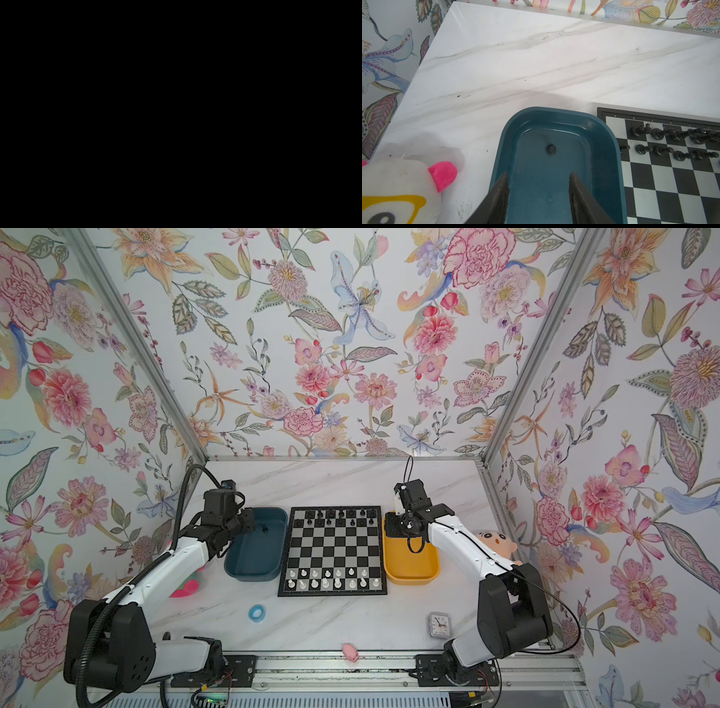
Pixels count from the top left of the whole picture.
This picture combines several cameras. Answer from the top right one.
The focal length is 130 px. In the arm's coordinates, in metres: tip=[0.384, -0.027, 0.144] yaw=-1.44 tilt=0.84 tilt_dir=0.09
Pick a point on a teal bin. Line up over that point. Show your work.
Teal bin: pixel (555, 111)
Where the gripper would land: (535, 170)
Offset right in the picture ≈ 0.029 m
Offset up in the picture ≈ 0.078 m
Picture right, in the arm's axes = (cos(yaw), sin(yaw)) = (cos(-1.44), sin(-1.44)) = (0.130, -0.991)
Picture up, in the arm's axes = (-sin(yaw), cos(yaw)) = (0.991, 0.130)
Move = offset right × picture right + offset up × picture up = 0.029 × (0.130, -0.991) + 0.078 × (0.991, 0.130) = (0.081, -0.019) m
Target = tip + move = (0.384, -0.027) + (0.081, -0.019) = (0.465, -0.046) m
Length of the move = √(0.081² + (-0.019)²) = 0.083 m
Lined up before the move (within 0.02 m)? 0.083 ≥ 0.02, so no
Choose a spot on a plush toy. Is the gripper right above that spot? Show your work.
Plush toy: pixel (397, 184)
Where the gripper would land: (535, 170)
Offset right in the picture ≈ -0.164 m
Offset up in the picture ≈ -0.008 m
Picture right, in the arm's axes = (cos(yaw), sin(yaw)) = (cos(-1.44), sin(-1.44)) = (0.130, -0.991)
Picture up, in the arm's axes = (-sin(yaw), cos(yaw)) = (0.991, 0.130)
Move = offset right × picture right + offset up × picture up = -0.164 × (0.130, -0.991) + (-0.008) × (0.991, 0.130) = (-0.029, 0.161) m
Target = tip + move = (0.384, -0.027) + (-0.029, 0.161) = (0.355, 0.134) m
Length of the move = √((-0.029)² + 0.161²) = 0.164 m
Lined up (within 0.02 m)? 0.164 ≥ 0.02, so no
